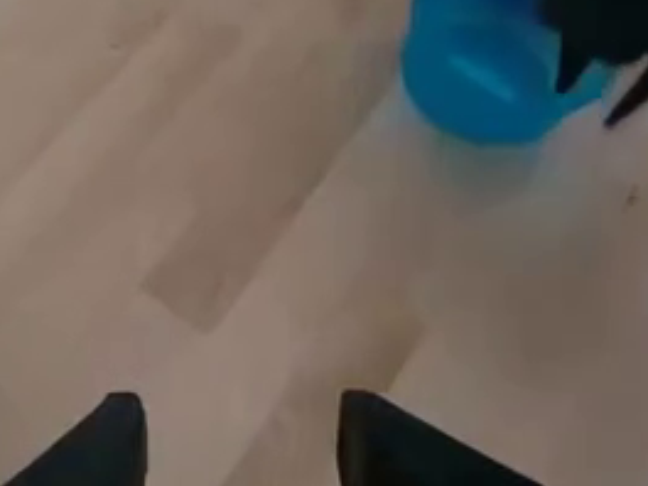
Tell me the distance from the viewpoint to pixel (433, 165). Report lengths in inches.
18.9in.
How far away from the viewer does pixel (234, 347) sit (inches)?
15.4in.
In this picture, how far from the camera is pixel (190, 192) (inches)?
16.8in.
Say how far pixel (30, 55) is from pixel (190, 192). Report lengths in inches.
5.0in.
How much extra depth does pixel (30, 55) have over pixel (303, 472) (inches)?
2.7in.
